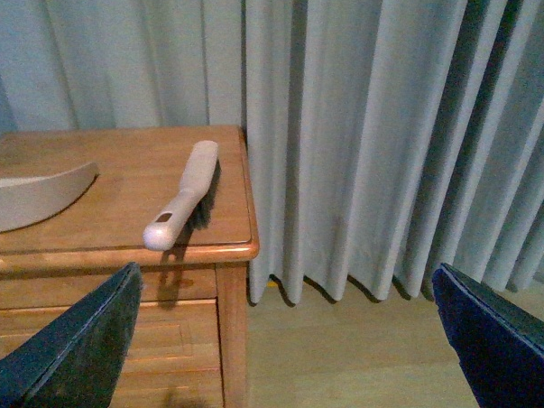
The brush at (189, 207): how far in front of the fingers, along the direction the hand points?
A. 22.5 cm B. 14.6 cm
A
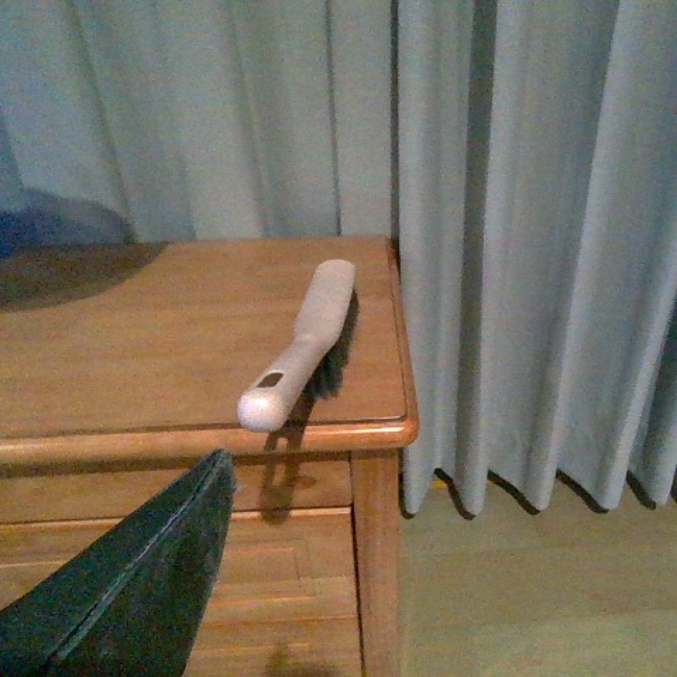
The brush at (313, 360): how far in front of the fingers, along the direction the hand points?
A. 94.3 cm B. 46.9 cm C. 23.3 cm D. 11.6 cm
C
